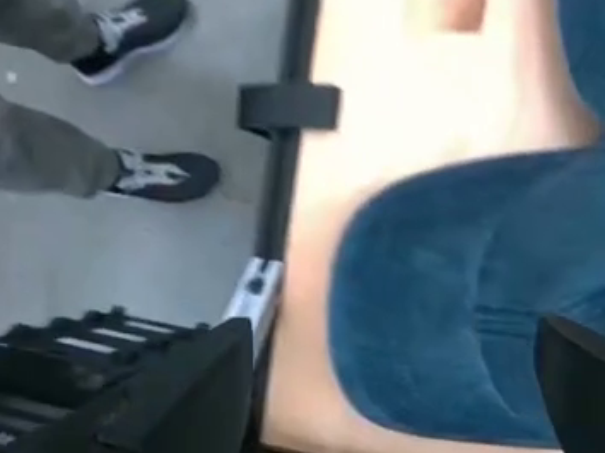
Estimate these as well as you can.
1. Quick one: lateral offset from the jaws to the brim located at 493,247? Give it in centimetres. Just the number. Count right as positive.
+6
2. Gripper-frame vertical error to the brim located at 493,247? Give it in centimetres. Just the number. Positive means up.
-4
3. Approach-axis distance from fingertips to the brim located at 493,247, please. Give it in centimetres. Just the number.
15
